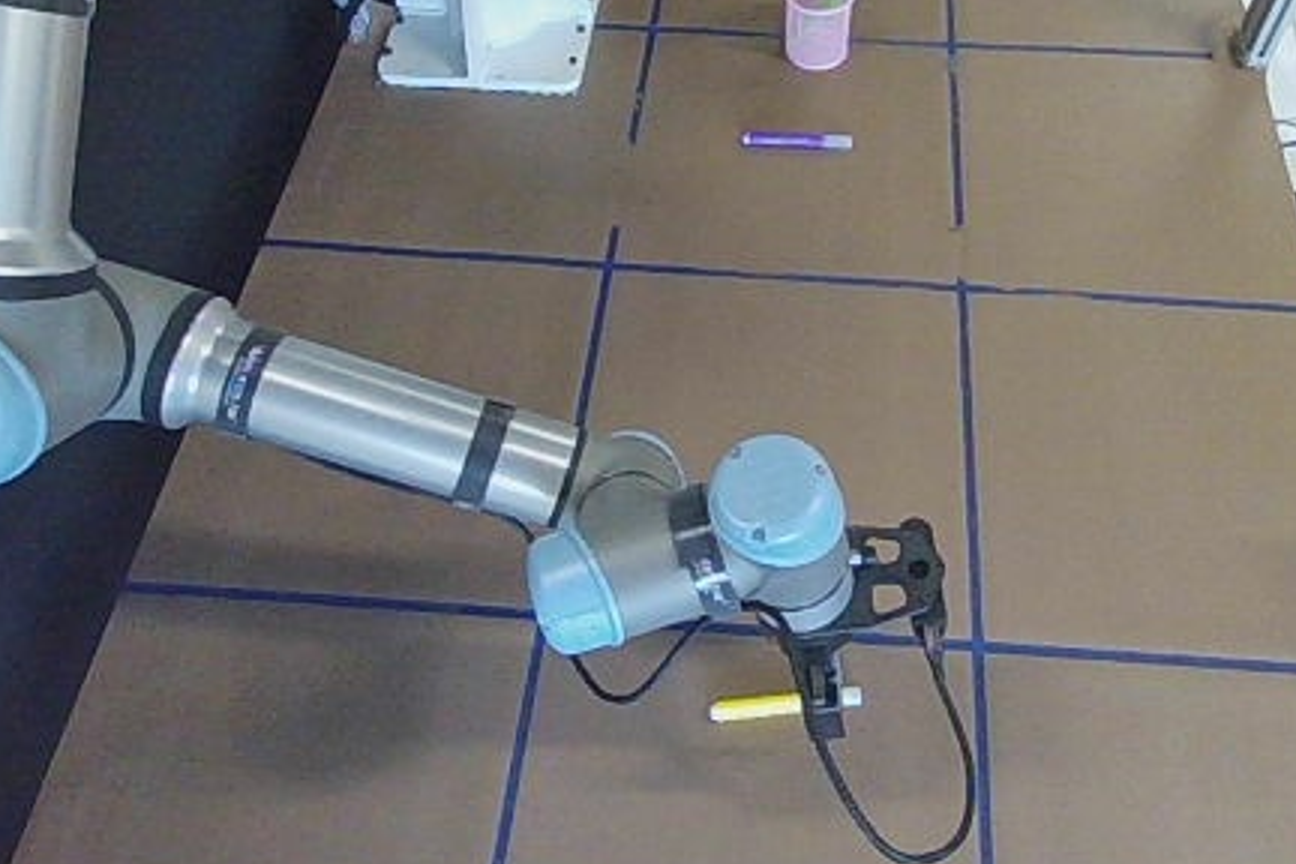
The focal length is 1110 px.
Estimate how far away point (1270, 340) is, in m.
1.20
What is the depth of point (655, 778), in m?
0.94
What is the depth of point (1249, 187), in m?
1.32
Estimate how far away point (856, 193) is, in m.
1.31
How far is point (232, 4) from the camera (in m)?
1.33
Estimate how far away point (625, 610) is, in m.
0.65
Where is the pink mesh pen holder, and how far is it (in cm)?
(817, 13), 139.6 cm
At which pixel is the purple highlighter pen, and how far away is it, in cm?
(754, 136), 136.5 cm
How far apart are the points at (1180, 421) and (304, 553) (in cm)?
88.1
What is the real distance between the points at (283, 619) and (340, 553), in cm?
7.5
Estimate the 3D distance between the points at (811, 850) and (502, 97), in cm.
93.9
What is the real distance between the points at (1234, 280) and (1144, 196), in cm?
14.5
